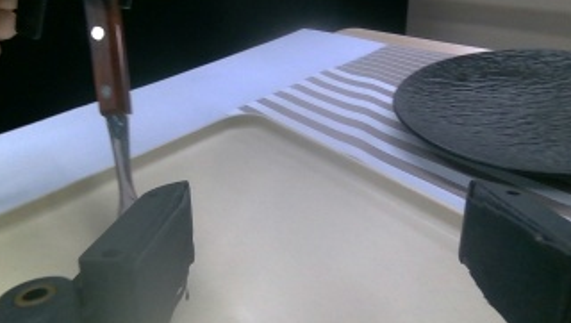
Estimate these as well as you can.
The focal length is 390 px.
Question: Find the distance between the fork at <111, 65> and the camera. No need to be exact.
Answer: Approximately 183 mm

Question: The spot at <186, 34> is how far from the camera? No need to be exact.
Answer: Approximately 789 mm

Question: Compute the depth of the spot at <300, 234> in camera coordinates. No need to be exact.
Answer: Approximately 232 mm

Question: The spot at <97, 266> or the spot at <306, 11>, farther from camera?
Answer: The spot at <306, 11>

